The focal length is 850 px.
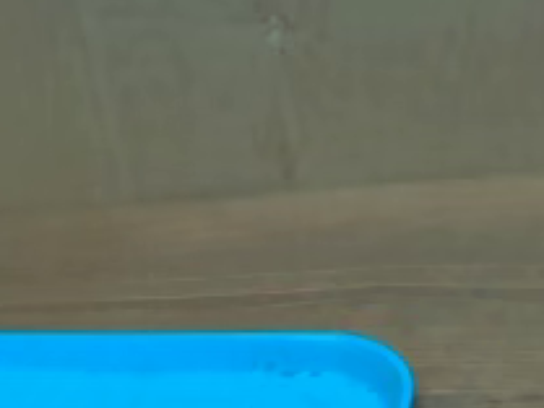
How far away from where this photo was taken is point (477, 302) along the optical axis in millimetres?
469

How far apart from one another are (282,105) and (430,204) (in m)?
0.13

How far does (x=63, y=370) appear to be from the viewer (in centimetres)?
46.9

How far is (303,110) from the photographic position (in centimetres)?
63.3

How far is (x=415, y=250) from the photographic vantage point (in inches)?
21.07

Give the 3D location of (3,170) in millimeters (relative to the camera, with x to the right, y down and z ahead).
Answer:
(-229, -28, 713)

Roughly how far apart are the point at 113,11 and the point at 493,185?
30.8 centimetres

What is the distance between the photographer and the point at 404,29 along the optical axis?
593mm

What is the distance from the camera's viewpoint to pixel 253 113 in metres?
0.64

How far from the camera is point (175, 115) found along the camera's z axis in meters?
0.66

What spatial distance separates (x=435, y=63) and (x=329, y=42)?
76 mm

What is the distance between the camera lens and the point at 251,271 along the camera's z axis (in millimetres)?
546

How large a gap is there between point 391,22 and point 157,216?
0.748 feet

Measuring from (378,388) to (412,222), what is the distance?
19.1cm

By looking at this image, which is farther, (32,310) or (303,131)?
(303,131)

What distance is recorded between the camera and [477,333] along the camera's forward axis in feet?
1.44

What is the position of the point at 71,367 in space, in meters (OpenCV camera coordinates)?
(-0.113, 0.093, 0.470)

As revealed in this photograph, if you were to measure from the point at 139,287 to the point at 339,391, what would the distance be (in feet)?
0.62

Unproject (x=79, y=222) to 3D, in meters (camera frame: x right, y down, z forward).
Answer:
(-0.154, 0.015, 0.670)
